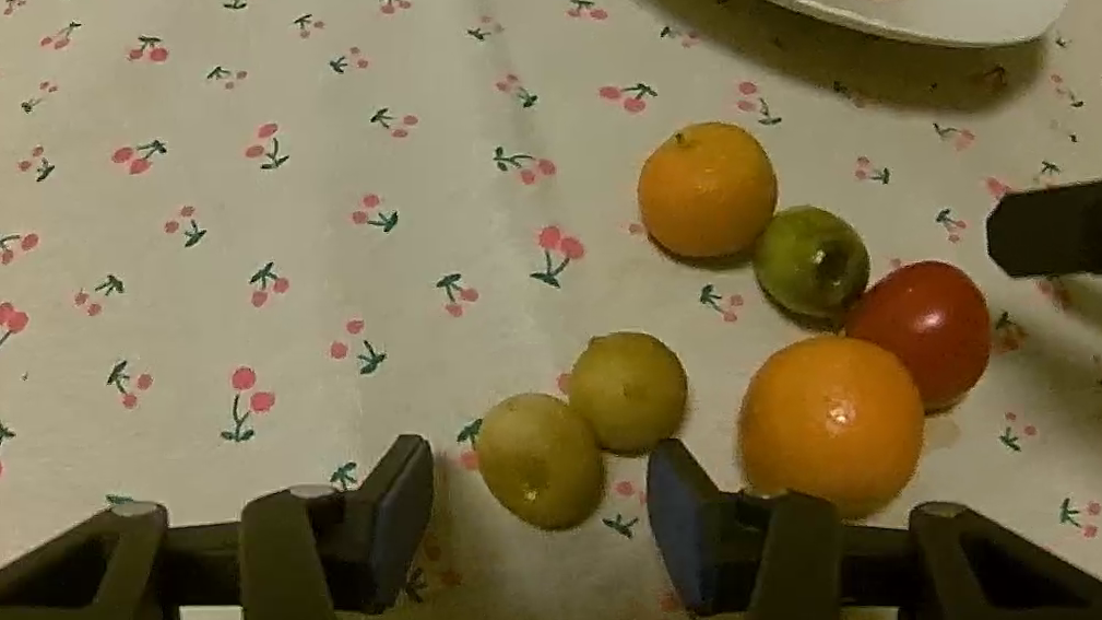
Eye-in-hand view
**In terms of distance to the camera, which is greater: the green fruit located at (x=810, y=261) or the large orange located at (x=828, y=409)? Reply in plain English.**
As for the green fruit located at (x=810, y=261) and the large orange located at (x=828, y=409), the farther away is the green fruit.

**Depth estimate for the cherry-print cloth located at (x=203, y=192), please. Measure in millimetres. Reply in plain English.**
The cherry-print cloth located at (x=203, y=192) is at a depth of 212 mm.

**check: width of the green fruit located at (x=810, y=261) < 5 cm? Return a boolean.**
True

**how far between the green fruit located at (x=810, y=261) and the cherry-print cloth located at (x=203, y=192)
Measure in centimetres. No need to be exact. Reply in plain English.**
Going straight from the green fruit located at (x=810, y=261) to the cherry-print cloth located at (x=203, y=192) covers 16 cm.

